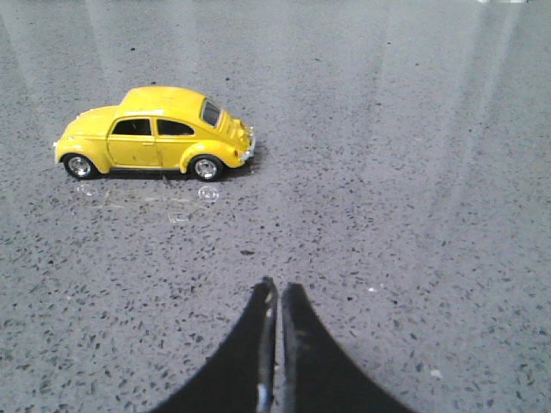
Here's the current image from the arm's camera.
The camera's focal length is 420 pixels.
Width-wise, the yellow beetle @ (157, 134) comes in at 1.9 inches.
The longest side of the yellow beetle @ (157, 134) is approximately 4.2 inches.
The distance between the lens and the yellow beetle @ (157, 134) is 8.8 inches.
